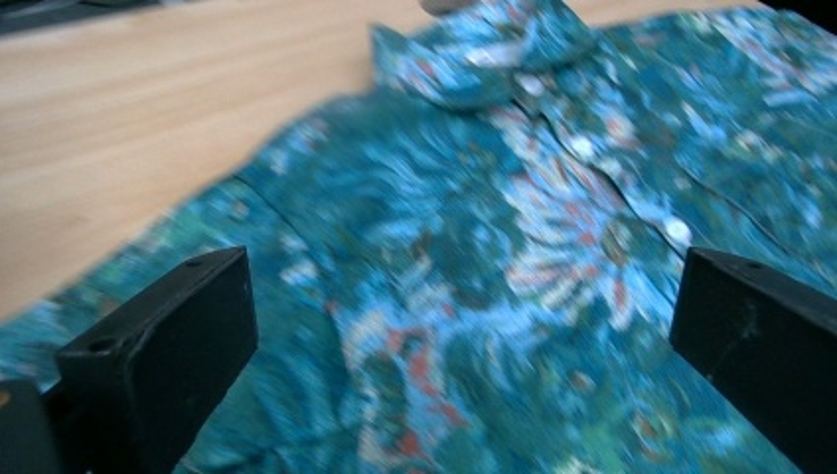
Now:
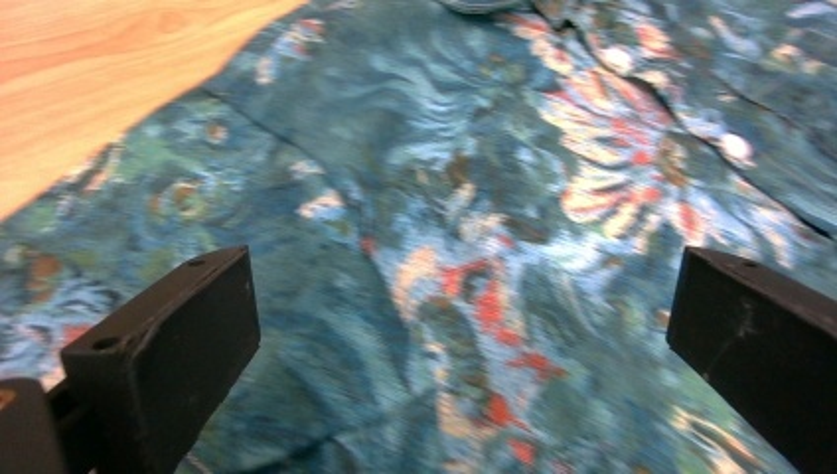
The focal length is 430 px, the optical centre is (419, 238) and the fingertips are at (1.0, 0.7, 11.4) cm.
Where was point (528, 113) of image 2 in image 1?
[492, 196]
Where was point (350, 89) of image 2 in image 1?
[341, 177]
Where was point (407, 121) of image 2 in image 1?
[385, 204]
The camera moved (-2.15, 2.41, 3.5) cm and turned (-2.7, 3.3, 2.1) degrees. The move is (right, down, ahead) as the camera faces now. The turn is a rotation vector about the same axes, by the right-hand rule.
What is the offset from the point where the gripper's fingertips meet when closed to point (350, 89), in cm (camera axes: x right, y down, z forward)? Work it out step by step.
Same point in image 1: (341, 177)
Lens distortion: small
Corrected for the turn = (341, 177) rotated by (2.7, -3.3, -2.1) degrees = (312, 159)
Parallax in y = 159 − 89 = 70 px
Pixels from centre = 159 − 238 = -79 px
Depth = (focal length × move down − pixels from centre × move ahead) / parallax = (430 × 2.41 − (-79) × 3.5) / 70 = (1036.3 − (-276.5)) / 70 = 1312.8 / 70 = 18.8 cm
Right of the camera = (x − centre x) × depth / focal length = (350 − 419) × 18.8 / 430 = -3.0 cm
Down from the camera = (y − centre y) × depth / focal length = (89 − 238) × 18.8 / 430 = -6.5 cm
From the fingertips = (right, down, depth) − fingertips = (-3.0, -6.5, 18.8) − (1.0, 0.7, 11.4) = (-4.0, -7.2, 7.4) cm
Between the fingers? no
